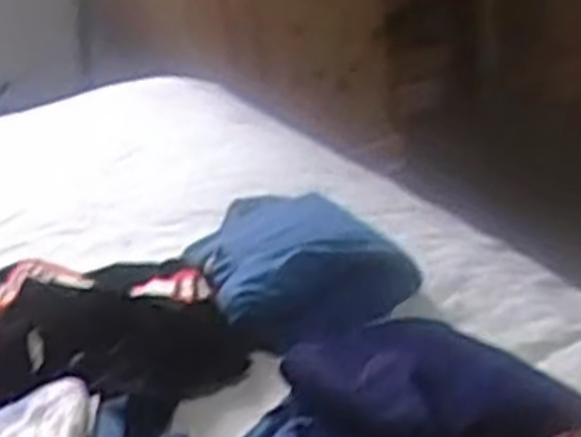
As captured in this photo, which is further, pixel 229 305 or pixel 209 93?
pixel 209 93

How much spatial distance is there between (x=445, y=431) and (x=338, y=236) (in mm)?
407

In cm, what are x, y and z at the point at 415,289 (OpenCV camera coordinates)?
(12.9, 7.4, 106.4)

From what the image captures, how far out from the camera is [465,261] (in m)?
1.143

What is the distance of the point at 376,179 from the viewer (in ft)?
4.576

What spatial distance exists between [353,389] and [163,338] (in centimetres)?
30.8

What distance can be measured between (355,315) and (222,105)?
0.865 m

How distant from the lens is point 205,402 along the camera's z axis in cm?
95.8

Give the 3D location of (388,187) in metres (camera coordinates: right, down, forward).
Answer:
(0.129, -0.041, 1.360)

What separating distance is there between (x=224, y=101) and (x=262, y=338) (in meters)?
0.892

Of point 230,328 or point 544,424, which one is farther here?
point 230,328

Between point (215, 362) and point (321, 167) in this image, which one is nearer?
point (215, 362)

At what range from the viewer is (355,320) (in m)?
1.020

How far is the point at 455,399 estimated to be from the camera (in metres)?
0.682

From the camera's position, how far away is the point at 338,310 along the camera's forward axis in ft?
3.288

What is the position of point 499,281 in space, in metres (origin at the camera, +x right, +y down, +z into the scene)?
(0.227, 0.068, 1.120)

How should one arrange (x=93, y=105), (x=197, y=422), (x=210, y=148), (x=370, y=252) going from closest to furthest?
(x=197, y=422)
(x=370, y=252)
(x=210, y=148)
(x=93, y=105)

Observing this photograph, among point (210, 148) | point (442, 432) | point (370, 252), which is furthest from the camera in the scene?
point (210, 148)

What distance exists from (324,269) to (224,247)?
0.534 ft

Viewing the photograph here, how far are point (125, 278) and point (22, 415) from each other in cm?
32.8

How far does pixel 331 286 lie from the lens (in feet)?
3.300

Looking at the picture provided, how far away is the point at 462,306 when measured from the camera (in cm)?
106.3

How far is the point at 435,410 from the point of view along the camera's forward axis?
67.5cm
